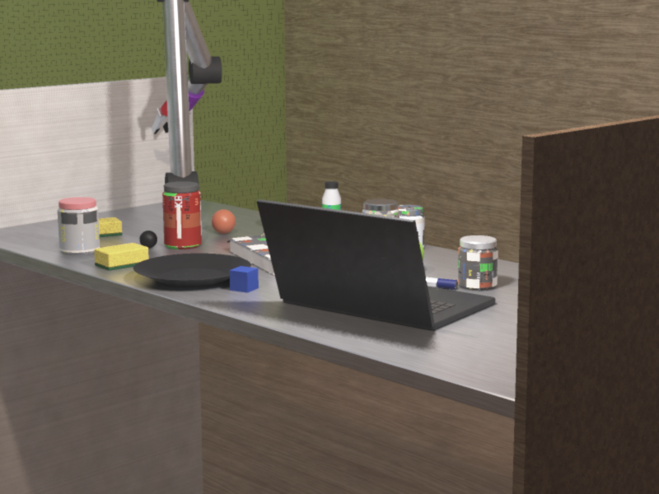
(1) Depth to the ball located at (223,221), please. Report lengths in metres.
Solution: 3.0
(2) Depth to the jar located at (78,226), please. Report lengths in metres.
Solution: 2.8
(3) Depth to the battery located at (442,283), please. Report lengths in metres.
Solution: 2.5
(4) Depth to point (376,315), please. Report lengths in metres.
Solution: 2.2
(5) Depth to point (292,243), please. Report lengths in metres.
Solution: 2.3
